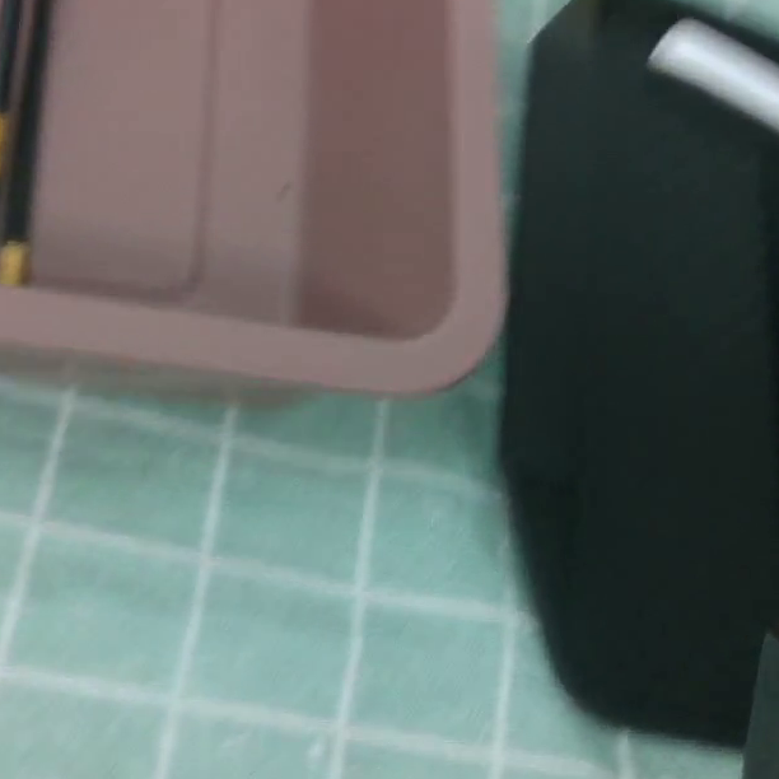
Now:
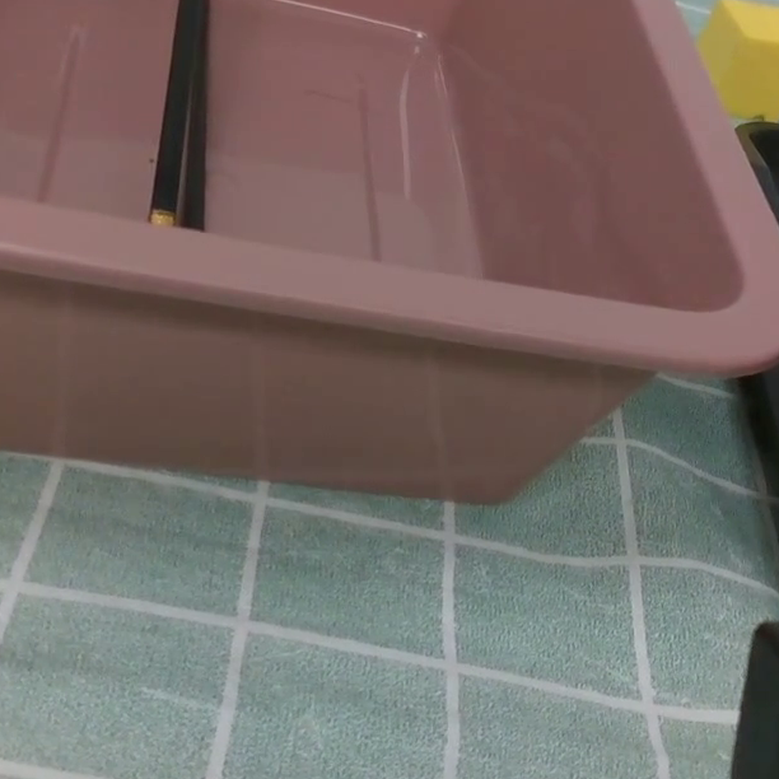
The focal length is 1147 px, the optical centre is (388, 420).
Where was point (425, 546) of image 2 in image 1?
[204, 449]
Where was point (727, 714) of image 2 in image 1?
[424, 599]
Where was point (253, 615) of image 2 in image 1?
[47, 515]
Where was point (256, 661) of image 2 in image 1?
[44, 556]
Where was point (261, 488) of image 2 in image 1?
[70, 388]
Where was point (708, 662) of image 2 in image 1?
[419, 553]
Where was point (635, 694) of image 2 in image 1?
[351, 581]
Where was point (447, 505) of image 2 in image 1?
[229, 411]
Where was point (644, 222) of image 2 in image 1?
[404, 203]
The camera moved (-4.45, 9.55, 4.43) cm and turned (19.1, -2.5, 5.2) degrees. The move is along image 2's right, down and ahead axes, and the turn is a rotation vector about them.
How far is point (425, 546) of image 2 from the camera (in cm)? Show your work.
Match in image 1: (204, 449)
Lens distortion: small
Corrected for the turn = (204, 449) rotated by (-19.1, 2.5, -5.2) degrees = (266, 864)
Disparity in y = 864 - 546 = 318 px
Pixels from centre = 864 - 420 = 444 px
Depth = (focal length * move down - pixels from centre * move ahead) / disparity = (1147 * 9.55 - 444 * 4.43) / 318 = (10953.85 - 1966.92) / 318 = 8986.93 / 318 = 28.3 cm
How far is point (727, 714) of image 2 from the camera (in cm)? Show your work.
Match in image 1: (424, 599)
Lens distortion: small
Corrected for the turn = (424, 599) rotated by (-19.1, 2.5, -5.2) degrees = (519, 1023)
Disparity in y = 1023 - 714 = 309 px
Pixels from centre = 1023 - 420 = 603 px
Depth = (focal length * move down - pixels from centre * move ahead) / disparity = (1147 * 9.55 - 603 * 4.43) / 309 = (10953.85 - 2671.29) / 309 = 8282.56 / 309 = 26.8 cm
